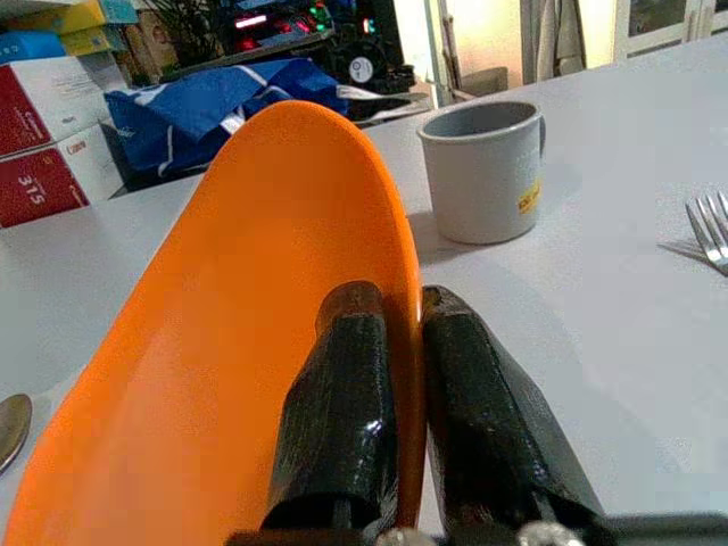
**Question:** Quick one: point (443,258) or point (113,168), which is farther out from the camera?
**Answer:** point (113,168)

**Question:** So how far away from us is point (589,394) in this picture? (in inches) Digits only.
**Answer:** 7.6

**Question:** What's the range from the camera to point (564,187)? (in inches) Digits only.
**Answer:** 14.2

